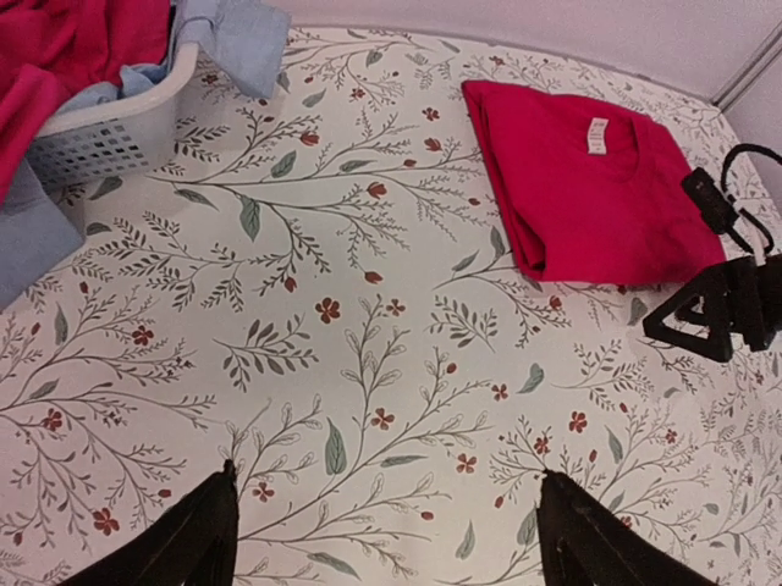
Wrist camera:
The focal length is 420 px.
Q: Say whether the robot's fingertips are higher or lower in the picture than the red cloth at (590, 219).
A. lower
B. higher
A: A. lower
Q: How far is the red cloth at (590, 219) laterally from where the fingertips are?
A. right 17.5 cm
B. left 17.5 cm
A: A. right 17.5 cm
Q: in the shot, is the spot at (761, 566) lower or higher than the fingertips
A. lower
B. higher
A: A. lower
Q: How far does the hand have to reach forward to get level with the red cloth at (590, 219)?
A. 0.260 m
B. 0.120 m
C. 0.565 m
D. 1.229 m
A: A. 0.260 m
